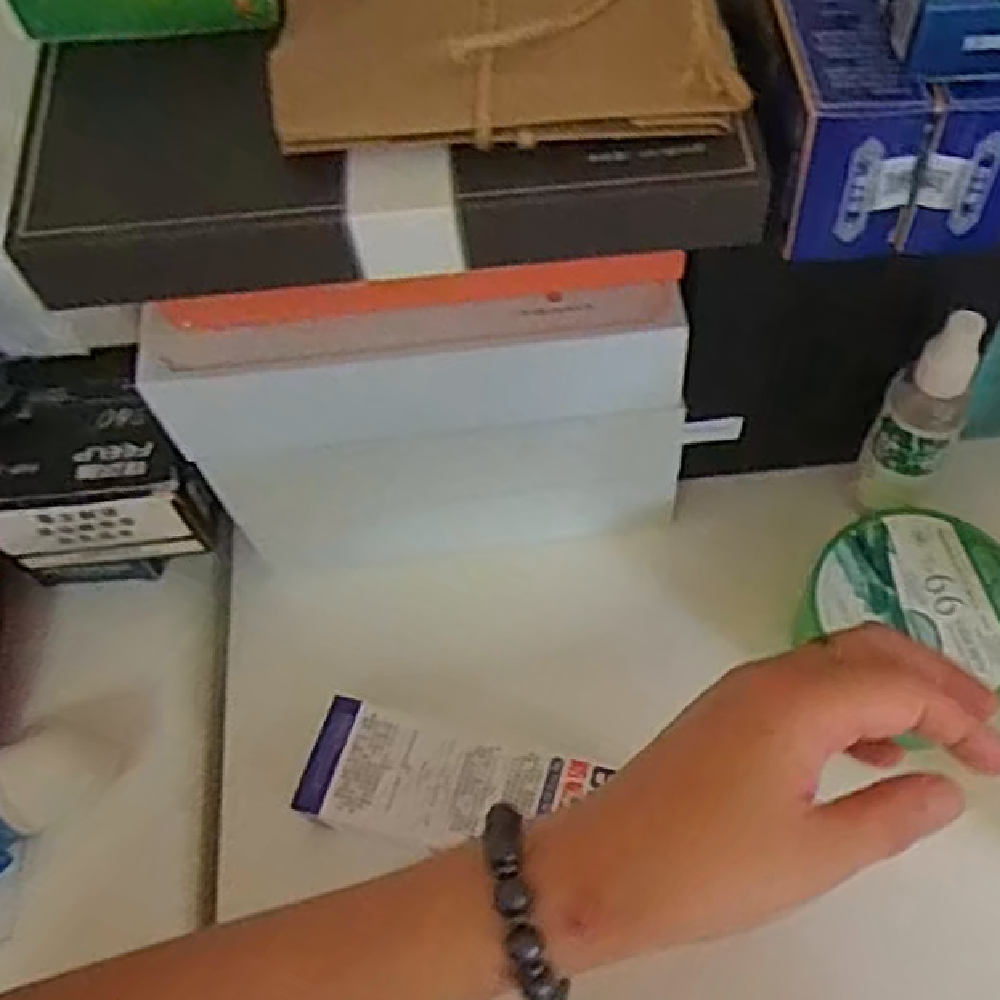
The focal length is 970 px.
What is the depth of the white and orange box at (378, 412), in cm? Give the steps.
Opposite edges: (139, 392), (687, 340)
Physical span ≈ 23.7 cm
Span in pixels = sqrt((687 - 139)^2 + (392 - 340)^2) = 550 px
Distance from the camera = focal length * physical span / span in pixels = 970 * 23.7 / 550 = 41.8 cm
